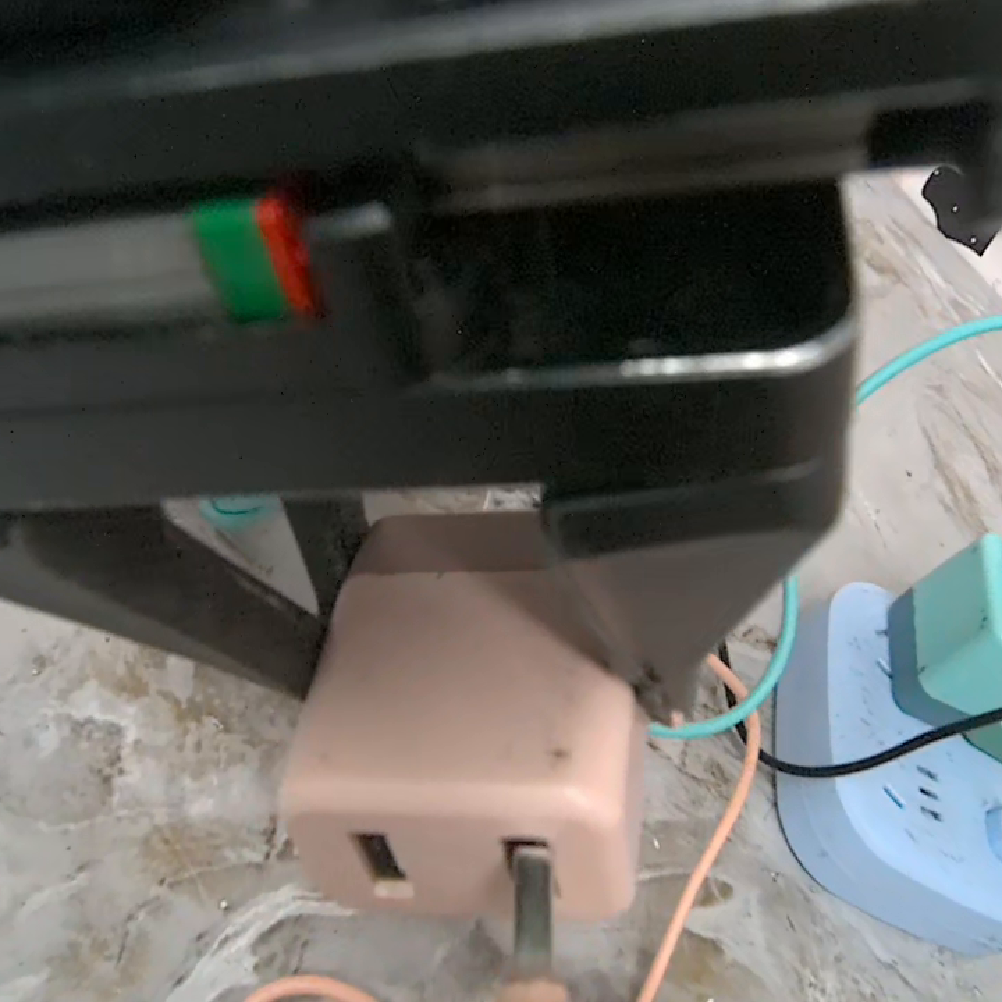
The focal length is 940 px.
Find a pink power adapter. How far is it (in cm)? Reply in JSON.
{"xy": [466, 725], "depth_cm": 10.6}
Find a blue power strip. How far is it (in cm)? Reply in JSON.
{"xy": [931, 841], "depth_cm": 27.4}
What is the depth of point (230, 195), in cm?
5.1
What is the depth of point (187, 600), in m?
0.096
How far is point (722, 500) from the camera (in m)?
0.062
